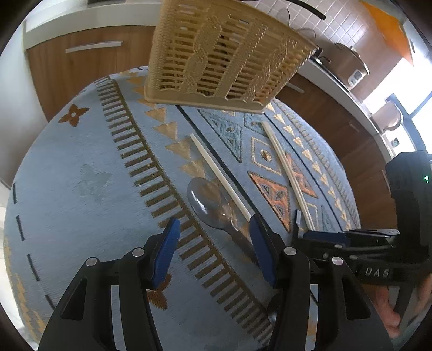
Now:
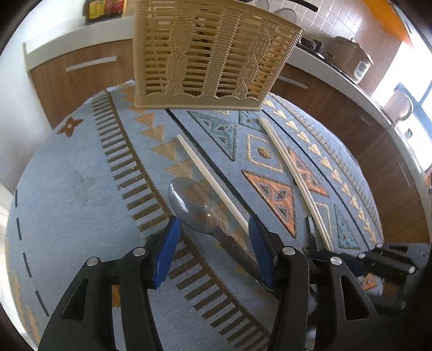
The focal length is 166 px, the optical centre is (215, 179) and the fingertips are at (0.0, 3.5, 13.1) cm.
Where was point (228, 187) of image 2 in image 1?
[236, 186]
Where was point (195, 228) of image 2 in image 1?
[210, 224]
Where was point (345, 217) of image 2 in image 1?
[330, 217]
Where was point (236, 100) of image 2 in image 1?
[243, 103]
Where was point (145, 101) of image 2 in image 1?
[157, 96]
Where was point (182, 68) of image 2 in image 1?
[200, 68]
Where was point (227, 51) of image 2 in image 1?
[246, 59]
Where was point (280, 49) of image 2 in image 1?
[292, 62]
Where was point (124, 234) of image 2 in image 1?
[145, 231]
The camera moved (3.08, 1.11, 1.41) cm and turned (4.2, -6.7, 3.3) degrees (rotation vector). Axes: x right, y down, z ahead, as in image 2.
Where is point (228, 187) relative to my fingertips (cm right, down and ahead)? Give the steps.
Same point in image 1: (236, 186)
Lens distortion: small
With the camera's turn undone = (236, 186) rotated by (-4.2, 6.7, -3.3) degrees = (257, 197)
Parallax in x = 257 - 228 = 29 px
Pixels from centre = 257 - 215 = 42 px
Depth = (focal length * move right - pixels from centre * move ahead) / parallax = (166 * 3.08 - 42 * 1.41) / 29 = (511.28 - 59.22) / 29 = 452.06 / 29 = 15.6 cm
Right of the camera = (x - centre x) * depth / focal length = (228 - 215) * 15.6 / 166 = 1.2 cm
Down from the camera = (y - centre y) * depth / focal length = (187 - 179) * 15.6 / 166 = 0.8 cm
From the fingertips = (right, down, depth) - fingertips = (1.2, 0.8, 15.6) - (0.0, 3.5, 13.1) = (1.2, -2.7, 2.5) cm
If I closed now, would that point be between the fingertips? no
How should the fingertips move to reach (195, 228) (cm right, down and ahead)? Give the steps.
Same point in image 1: (210, 224)
Lens distortion: small
With the camera's turn undone = (210, 224) rotated by (-4.2, 6.7, -3.3) degrees = (233, 237)
Parallax in x = 233 - 195 = 38 px
Pixels from centre = 233 - 215 = 18 px
Depth = (focal length * move right - pixels from centre * move ahead) / parallax = (166 * 3.08 - 18 * 1.41) / 38 = (511.28 - 25.38) / 38 = 485.9 / 38 = 12.8 cm
Right of the camera = (x - centre x) * depth / focal length = (195 - 215) * 12.8 / 166 = -1.5 cm
Down from the camera = (y - centre y) * depth / focal length = (228 - 179) * 12.8 / 166 = 3.8 cm
From the fingertips = (right, down, depth) - fingertips = (-1.5, 3.8, 12.8) - (0.0, 3.5, 13.1) = (-1.5, 0.3, -0.3) cm
If I closed now, would that point be between the fingertips? yes
